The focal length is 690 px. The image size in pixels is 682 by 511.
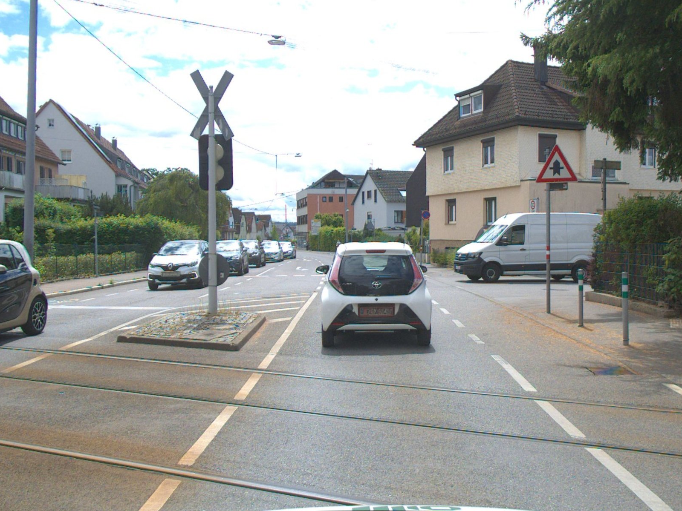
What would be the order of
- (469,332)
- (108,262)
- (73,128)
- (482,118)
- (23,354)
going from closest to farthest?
1. (23,354)
2. (469,332)
3. (108,262)
4. (482,118)
5. (73,128)

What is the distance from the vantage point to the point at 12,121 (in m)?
46.6

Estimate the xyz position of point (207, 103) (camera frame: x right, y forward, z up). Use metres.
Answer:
(-2.50, 12.98, 2.71)

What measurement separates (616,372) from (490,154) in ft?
93.3

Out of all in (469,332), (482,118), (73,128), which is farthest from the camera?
(73,128)

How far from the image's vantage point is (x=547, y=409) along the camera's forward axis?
645cm

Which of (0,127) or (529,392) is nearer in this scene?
(529,392)

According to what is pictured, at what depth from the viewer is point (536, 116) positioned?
33.4m

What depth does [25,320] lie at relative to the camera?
11199 mm

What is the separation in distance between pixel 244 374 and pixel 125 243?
31.6m

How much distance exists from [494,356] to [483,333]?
2.39 metres

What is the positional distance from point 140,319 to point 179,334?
326 cm

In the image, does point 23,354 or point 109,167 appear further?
point 109,167

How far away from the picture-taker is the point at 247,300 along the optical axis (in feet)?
58.2

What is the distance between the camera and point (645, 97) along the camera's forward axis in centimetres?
1342

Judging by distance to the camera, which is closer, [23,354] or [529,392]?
[529,392]

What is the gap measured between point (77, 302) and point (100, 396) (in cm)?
1275

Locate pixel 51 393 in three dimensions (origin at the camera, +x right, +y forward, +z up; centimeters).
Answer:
(-300, 729, -137)

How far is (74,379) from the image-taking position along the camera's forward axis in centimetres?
802

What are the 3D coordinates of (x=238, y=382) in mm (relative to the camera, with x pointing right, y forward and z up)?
(-1165, 7879, -1373)

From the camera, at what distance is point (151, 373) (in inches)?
327

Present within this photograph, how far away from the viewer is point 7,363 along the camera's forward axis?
900 cm

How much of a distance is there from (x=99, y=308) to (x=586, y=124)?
467 inches
